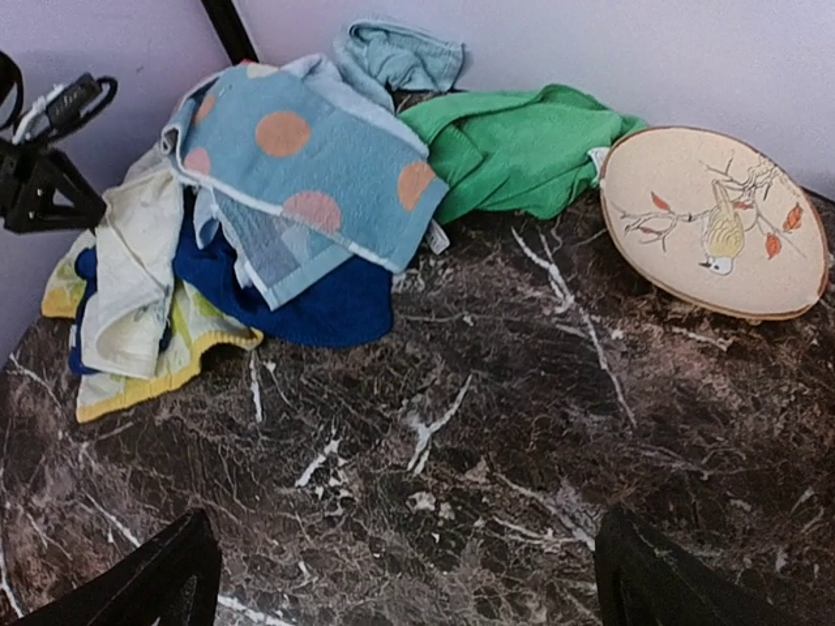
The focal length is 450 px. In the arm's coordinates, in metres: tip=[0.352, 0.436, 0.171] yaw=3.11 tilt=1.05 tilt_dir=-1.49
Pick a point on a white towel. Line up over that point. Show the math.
White towel: at (125, 316)
Spot straight below the gripper: (460, 562)
Error right in the picture ~ -0.248 m
Error up in the picture ~ 0.162 m
Picture right, in the arm's axes = (cos(yaw), sin(yaw)) = (cos(3.11), sin(3.11)) = (-1.000, 0.032)
Picture up, in the arm's axes = (-sin(yaw), cos(yaw)) = (-0.032, -1.000)
Move = error right * picture right + error up * picture up = -0.248 * (-1.000, 0.032) + 0.162 * (-0.032, -1.000) = (0.243, -0.170) m
Target = tip + move = (0.352, 0.436) + (0.243, -0.170) = (0.595, 0.266) m
Distance to move = sqrt(0.243**2 + (-0.170)**2) = 0.297 m
Lined up before moving (within 0.02 m)? 0.297 >= 0.02, so no
